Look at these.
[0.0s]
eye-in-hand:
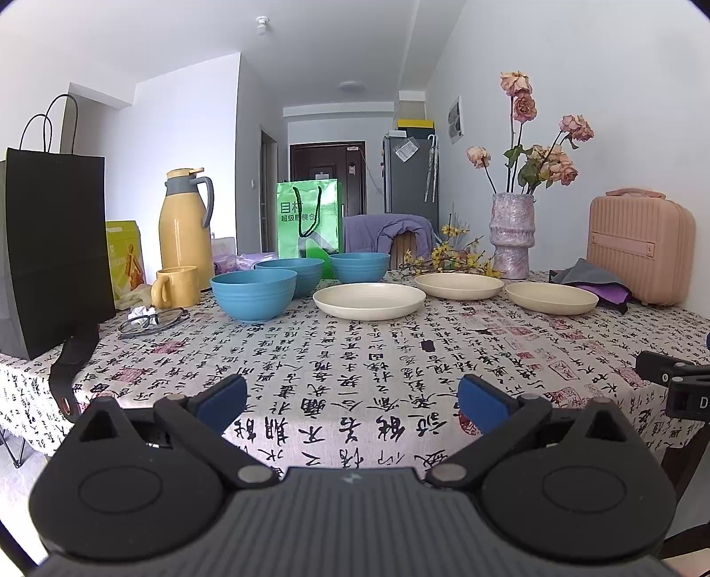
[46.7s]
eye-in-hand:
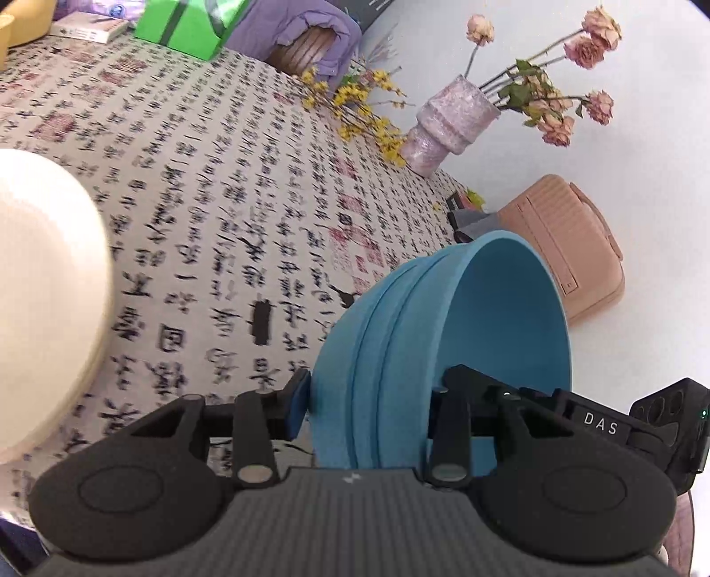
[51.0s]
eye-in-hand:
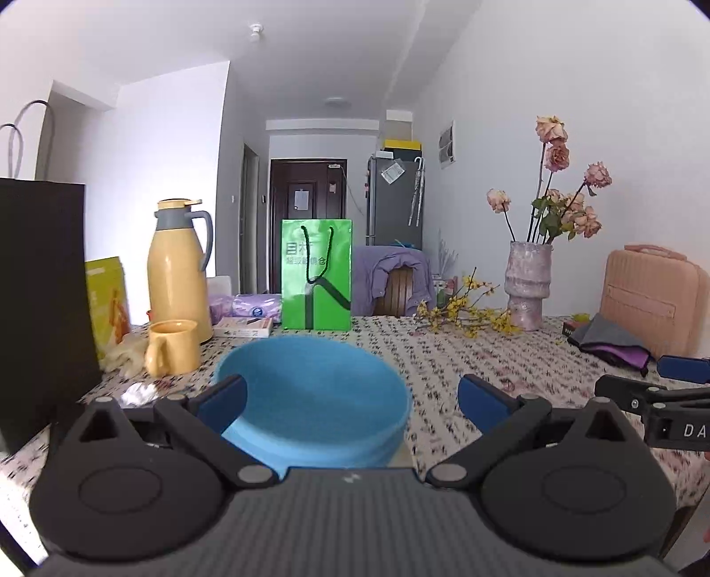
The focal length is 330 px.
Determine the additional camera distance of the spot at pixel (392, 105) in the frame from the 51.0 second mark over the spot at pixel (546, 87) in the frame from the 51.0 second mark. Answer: Around 96.9 inches deeper.
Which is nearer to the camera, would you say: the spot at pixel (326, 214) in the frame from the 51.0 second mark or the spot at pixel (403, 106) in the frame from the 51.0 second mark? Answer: The spot at pixel (403, 106) in the frame from the 51.0 second mark, I think.
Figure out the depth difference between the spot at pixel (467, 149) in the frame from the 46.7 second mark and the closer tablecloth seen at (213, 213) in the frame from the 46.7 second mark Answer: 30.9 inches farther.
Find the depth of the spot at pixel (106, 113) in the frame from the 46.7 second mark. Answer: The depth is 9.7 inches.
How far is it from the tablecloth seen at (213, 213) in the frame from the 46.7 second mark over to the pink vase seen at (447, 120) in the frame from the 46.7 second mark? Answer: It comes to 21.3 inches.
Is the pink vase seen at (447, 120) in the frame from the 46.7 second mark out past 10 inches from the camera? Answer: yes
